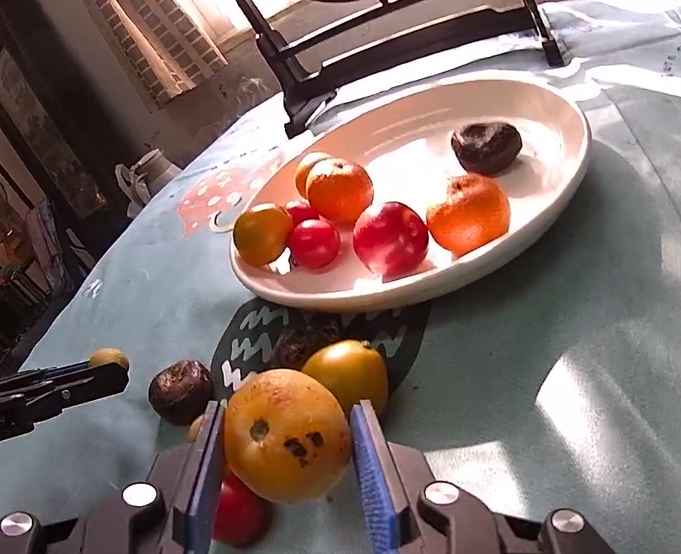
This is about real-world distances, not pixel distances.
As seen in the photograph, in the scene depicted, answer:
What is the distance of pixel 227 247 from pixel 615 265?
12.55 inches

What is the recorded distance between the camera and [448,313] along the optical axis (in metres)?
0.20

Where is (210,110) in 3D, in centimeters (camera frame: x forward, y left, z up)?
(138.6, 44.6, 59.6)

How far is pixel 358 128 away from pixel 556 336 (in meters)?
0.28

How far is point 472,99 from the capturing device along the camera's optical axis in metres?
0.33

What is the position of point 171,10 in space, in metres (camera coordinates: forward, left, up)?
(1.045, 0.485, 0.825)

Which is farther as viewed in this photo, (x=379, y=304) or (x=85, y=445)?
(x=85, y=445)

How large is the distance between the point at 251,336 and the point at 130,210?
1190 mm

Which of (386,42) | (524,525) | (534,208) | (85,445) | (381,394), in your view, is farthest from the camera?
(386,42)

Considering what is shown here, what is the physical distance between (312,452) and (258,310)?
0.19 m

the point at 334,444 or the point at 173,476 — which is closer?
the point at 173,476

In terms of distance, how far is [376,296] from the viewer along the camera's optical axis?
0.19m

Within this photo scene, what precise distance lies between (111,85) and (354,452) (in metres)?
1.78

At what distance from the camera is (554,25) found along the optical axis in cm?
44.7

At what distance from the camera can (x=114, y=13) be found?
965mm

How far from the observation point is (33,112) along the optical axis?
135.6 cm

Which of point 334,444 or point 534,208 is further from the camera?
point 534,208

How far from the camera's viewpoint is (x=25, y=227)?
1.82 meters

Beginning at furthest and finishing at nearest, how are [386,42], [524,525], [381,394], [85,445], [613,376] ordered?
[386,42], [85,445], [381,394], [613,376], [524,525]

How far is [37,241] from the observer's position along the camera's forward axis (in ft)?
5.77

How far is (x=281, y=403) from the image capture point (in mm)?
109

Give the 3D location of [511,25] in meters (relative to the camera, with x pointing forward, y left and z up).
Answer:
(0.418, -0.211, 0.300)

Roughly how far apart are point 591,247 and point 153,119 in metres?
1.66
